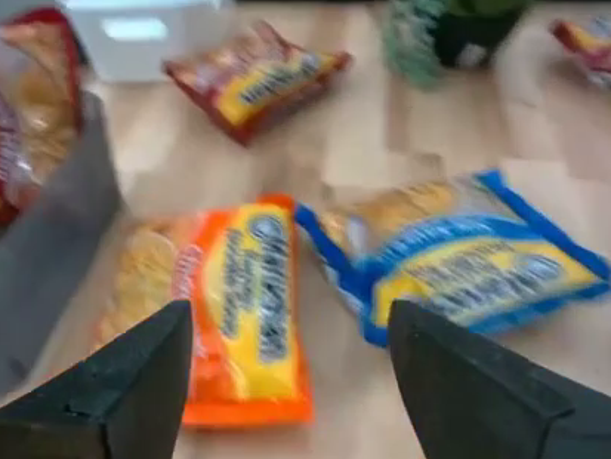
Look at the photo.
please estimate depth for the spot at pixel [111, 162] roughly 321mm
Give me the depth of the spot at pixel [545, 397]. roughly 67mm
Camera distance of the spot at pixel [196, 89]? roughly 408mm
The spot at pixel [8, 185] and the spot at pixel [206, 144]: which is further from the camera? the spot at pixel [206, 144]
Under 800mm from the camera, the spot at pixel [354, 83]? yep
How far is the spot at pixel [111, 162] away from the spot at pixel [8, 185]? roughly 70mm
